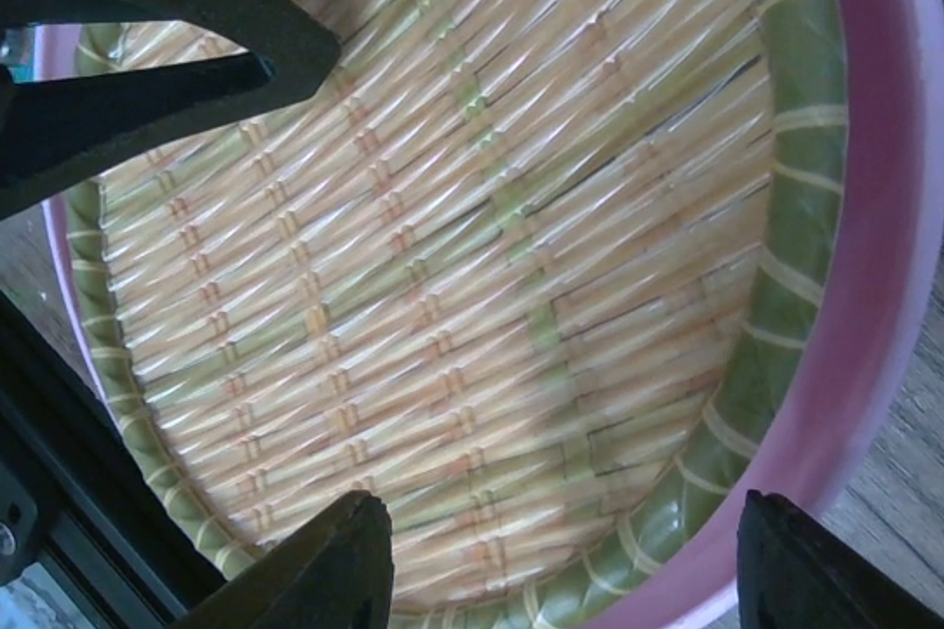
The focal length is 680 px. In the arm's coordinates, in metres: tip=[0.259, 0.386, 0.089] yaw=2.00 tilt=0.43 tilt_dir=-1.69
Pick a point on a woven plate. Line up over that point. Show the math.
Woven plate: at (497, 286)
Going straight down, the gripper lands at: (614, 463)
Gap right in the picture: about -0.028 m
Gap up in the picture: about 0.026 m
Picture right, in the arm's axes = (cos(yaw), sin(yaw)) = (cos(2.00), sin(2.00)) = (-0.416, 0.909)
Picture up, in the arm's axes = (-sin(yaw), cos(yaw)) = (-0.909, -0.416)
Move = gap right * picture right + gap up * picture up = -0.028 * (-0.416, 0.909) + 0.026 * (-0.909, -0.416) = (-0.012, -0.036) m
Target = tip + move = (0.259, 0.386) + (-0.012, -0.036) = (0.247, 0.350) m
Distance to move = sqrt((-0.012)^2 + (-0.036)^2) = 0.038 m
Lined up to begin with (within 0.02 m)? 0.038 >= 0.02, so no
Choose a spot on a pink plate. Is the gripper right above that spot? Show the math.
Pink plate: at (857, 356)
Going straight down, the gripper lands at: (614, 463)
Gap right in the picture: about 0.035 m
Gap up in the picture: about 0.024 m
Picture right, in the arm's axes = (cos(yaw), sin(yaw)) = (cos(2.00), sin(2.00)) = (-0.416, 0.909)
Picture up, in the arm's axes = (-sin(yaw), cos(yaw)) = (-0.909, -0.416)
Move = gap right * picture right + gap up * picture up = 0.035 * (-0.416, 0.909) + 0.024 * (-0.909, -0.416) = (-0.036, 0.022) m
Target = tip + move = (0.259, 0.386) + (-0.036, 0.022) = (0.223, 0.408) m
Distance to move = sqrt((-0.036)^2 + 0.022^2) = 0.042 m
Lined up (within 0.02 m)? 0.042 >= 0.02, so no
